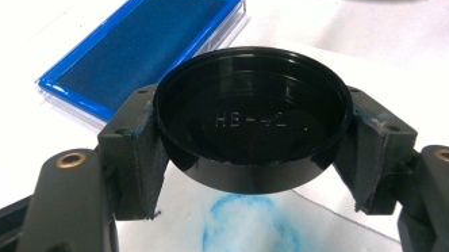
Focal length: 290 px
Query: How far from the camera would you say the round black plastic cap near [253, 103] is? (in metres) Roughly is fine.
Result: 0.10m.
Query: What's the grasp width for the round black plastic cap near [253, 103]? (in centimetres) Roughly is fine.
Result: 6cm.
